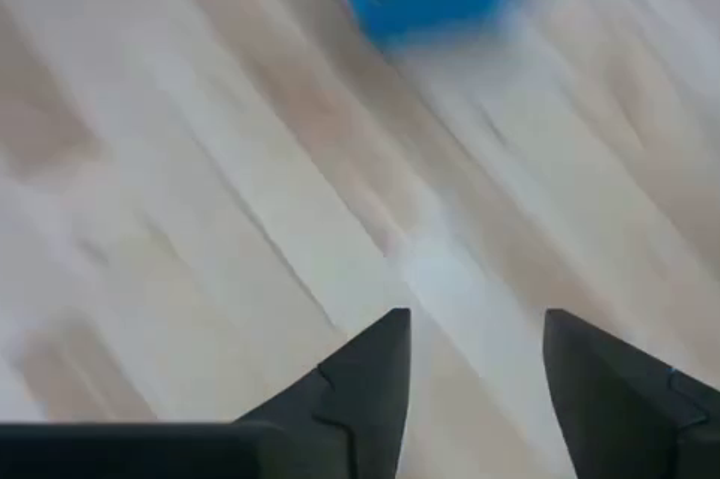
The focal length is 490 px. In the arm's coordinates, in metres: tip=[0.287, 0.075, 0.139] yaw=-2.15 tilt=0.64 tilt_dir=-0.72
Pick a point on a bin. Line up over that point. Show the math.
Bin: at (431, 0)
Going straight down, the gripper lands at: (420, 357)
Gap right in the picture ≈ 0.000 m
Gap up in the picture ≈ 0.184 m
Picture right, in the arm's axes = (cos(yaw), sin(yaw)) = (cos(-2.15), sin(-2.15)) = (-0.547, -0.837)
Picture up, in the arm's axes = (-sin(yaw), cos(yaw)) = (0.837, -0.547)
Move = gap right × picture right + gap up × picture up = 0.000 × (-0.547, -0.837) + 0.184 × (0.837, -0.547) = (0.154, -0.101) m
Goal = tip + move = (0.287, 0.075) + (0.154, -0.101) = (0.441, -0.026) m
Length of the move = √(0.154² + (-0.101)²) = 0.184 m
Lined up already (within 0.02 m)? 0.184 ≥ 0.02, so no
